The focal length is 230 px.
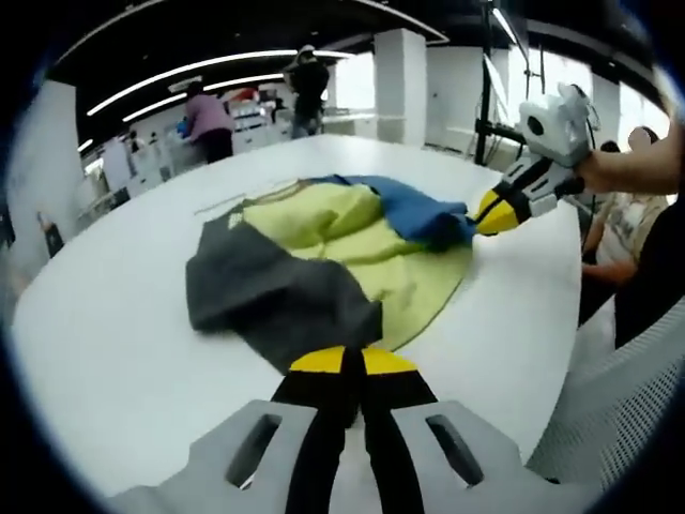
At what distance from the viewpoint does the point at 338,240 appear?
26.5 cm

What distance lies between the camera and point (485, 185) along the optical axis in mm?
432

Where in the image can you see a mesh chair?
[615, 419]

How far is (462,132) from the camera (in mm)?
1845

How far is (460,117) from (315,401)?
16.978ft

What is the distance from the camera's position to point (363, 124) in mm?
2776

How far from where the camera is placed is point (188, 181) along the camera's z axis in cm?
60.5

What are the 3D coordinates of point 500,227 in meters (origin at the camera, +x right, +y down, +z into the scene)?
(0.153, -0.025, 0.198)

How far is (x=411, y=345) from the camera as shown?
0.514ft

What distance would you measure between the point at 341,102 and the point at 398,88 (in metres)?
1.812

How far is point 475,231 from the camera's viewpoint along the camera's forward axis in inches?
8.75

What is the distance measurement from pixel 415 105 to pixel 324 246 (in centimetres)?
467.5

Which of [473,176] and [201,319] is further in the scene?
[473,176]

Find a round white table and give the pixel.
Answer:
(117, 352)

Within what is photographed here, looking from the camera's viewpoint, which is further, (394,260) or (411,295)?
(394,260)

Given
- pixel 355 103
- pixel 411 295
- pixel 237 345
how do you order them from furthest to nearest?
1. pixel 355 103
2. pixel 411 295
3. pixel 237 345

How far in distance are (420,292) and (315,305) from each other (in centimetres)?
9.8

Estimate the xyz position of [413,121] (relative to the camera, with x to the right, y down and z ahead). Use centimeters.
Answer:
(121.0, -257.1, 384.7)

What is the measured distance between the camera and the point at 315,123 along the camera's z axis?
2069mm
